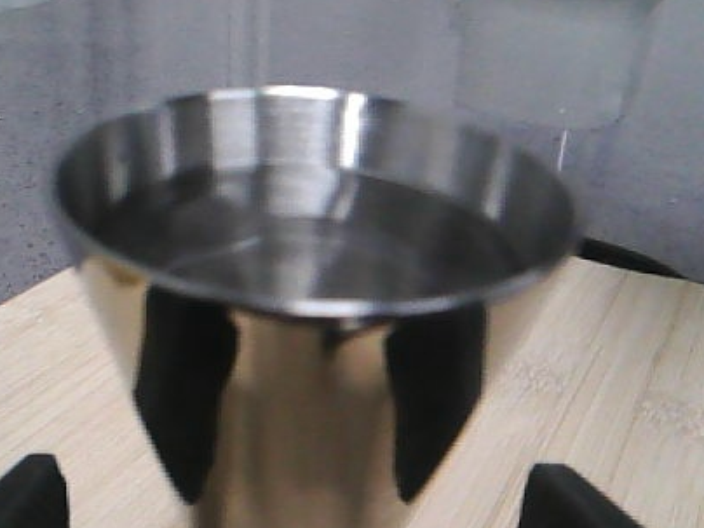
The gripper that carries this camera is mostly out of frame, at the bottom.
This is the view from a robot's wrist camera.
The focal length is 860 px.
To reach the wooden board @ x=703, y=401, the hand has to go right.
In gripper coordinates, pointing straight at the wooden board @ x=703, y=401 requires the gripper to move down.
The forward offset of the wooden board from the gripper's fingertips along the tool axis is 12 centimeters.
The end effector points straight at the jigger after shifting 0 centimeters to the right and 4 centimeters up.
